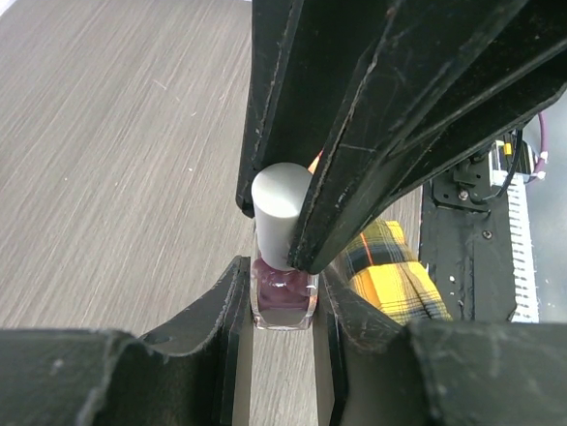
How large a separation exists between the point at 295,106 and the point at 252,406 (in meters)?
0.330

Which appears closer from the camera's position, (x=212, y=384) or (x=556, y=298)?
(x=212, y=384)

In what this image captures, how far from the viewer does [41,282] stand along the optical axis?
40.1 cm

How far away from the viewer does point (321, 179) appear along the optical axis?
76 millimetres

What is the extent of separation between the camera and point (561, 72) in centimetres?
8.4

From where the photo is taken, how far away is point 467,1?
0.162 feet

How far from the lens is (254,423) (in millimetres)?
336

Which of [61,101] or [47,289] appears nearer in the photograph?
[47,289]

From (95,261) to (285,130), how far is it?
0.394 meters

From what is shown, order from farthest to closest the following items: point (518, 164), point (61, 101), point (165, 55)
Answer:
point (165, 55), point (61, 101), point (518, 164)

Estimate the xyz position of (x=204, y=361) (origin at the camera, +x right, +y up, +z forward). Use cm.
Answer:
(-1.2, -2.3, 5.8)

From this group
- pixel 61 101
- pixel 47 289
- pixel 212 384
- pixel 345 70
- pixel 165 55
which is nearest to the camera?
pixel 212 384

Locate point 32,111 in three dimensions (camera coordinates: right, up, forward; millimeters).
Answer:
(-344, 138, 525)

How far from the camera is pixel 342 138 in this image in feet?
0.228

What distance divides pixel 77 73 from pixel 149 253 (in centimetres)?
33.0

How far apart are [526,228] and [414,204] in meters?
0.135

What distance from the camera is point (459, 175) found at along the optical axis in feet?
1.540

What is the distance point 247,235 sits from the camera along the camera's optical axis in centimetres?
43.2

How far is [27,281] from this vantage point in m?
0.401

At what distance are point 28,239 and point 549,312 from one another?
57.5 cm

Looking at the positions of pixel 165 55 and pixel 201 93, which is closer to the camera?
pixel 201 93

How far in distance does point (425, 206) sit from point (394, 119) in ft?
1.390

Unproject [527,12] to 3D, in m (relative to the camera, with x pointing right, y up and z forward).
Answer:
(0.046, 0.038, 0.071)
